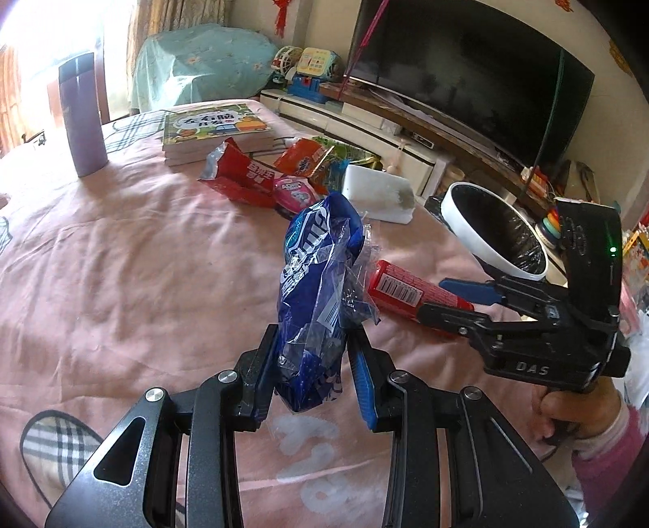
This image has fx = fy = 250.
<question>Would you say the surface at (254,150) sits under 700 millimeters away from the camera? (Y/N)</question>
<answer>Y</answer>
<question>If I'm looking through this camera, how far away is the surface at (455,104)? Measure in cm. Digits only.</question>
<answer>84.5</answer>
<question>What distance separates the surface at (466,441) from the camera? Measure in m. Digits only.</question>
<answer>0.048</answer>
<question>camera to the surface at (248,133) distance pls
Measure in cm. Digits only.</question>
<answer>29.6</answer>
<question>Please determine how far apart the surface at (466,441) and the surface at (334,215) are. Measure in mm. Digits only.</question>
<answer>105</answer>
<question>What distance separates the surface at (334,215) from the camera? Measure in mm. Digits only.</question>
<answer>115</answer>
